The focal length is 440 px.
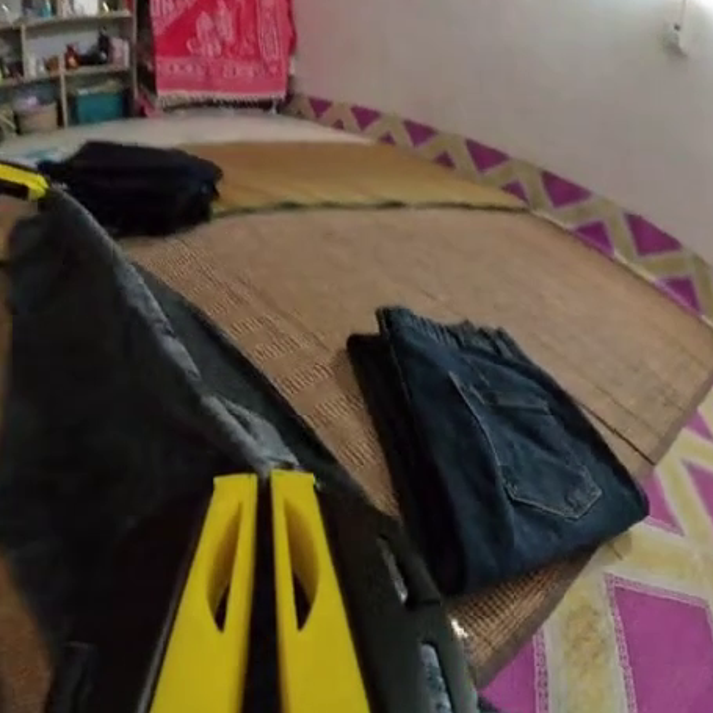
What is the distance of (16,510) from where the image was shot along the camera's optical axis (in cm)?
31.3

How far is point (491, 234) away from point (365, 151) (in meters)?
1.007

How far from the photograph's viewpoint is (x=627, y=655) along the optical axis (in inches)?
14.11

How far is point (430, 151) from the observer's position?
2.348m

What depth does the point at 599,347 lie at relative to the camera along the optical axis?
0.934 m

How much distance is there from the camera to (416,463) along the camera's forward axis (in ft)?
1.530

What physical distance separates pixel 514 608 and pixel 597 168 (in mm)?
1962

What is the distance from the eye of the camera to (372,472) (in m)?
0.474

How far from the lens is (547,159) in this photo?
75.18 inches

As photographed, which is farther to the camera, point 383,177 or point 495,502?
point 383,177

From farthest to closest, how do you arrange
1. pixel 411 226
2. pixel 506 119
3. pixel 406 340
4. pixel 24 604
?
1. pixel 506 119
2. pixel 411 226
3. pixel 406 340
4. pixel 24 604

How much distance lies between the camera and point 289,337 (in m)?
0.654

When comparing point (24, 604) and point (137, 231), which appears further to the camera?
point (137, 231)

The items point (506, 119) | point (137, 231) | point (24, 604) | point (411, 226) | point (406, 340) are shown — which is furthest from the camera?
point (506, 119)

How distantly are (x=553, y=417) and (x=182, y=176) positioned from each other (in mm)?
860

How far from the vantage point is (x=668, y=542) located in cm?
51.0

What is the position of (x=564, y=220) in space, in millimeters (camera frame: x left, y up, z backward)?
(-931, 638, -1915)

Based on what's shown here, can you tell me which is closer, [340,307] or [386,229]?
[340,307]

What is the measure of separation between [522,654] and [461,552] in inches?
4.61

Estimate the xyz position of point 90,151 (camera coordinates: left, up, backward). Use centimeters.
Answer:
(62.2, 55.6, -95.8)

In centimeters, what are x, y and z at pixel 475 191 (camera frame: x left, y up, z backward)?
(-50.8, 70.1, -185.7)

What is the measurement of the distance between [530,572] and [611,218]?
182.8 cm

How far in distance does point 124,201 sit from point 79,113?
240.9cm
